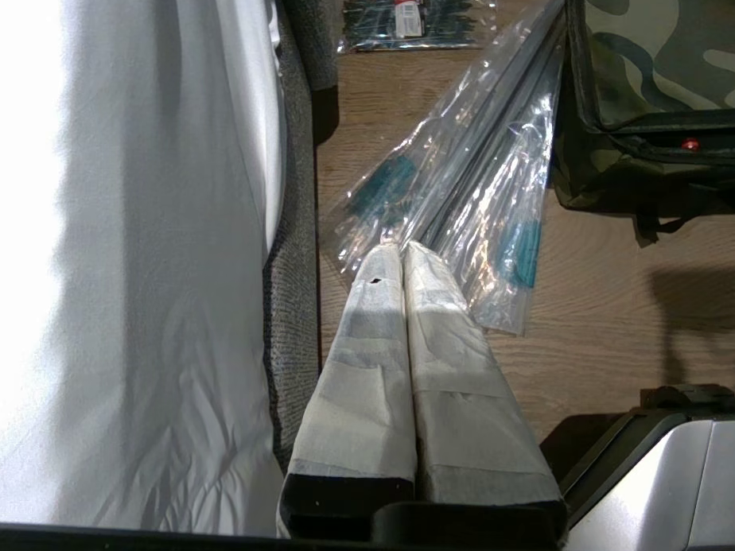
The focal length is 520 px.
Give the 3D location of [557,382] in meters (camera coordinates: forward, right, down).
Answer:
(0.671, 0.244, 0.139)

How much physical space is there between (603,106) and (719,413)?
31.7 centimetres

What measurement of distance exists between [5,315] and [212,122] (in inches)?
5.25

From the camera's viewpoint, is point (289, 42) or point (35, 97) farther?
point (289, 42)

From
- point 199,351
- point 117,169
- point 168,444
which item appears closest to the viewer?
point 117,169

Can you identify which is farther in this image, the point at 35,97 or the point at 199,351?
the point at 199,351

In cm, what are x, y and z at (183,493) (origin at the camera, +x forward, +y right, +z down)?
(19.5, -7.2, 8.5)

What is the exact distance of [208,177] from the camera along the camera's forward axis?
0.759 ft

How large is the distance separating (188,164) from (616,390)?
634 millimetres

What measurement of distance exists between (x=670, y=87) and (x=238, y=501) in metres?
0.57

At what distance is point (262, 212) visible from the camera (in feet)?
1.08

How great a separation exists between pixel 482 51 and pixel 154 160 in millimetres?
663

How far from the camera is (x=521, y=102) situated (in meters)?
0.64

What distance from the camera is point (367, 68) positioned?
74.9 cm

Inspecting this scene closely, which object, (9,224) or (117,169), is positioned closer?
(9,224)

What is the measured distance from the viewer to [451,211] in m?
0.65

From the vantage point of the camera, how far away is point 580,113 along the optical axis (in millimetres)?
558

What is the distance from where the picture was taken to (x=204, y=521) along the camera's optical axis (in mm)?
208

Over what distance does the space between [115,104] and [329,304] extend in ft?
1.72

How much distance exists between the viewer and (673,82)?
54.8cm

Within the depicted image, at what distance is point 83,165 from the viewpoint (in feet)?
0.50

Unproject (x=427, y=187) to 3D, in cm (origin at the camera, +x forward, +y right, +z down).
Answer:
(65.3, 7.3, -11.1)

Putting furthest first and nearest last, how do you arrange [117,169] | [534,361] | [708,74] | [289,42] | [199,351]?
1. [534,361]
2. [708,74]
3. [289,42]
4. [199,351]
5. [117,169]
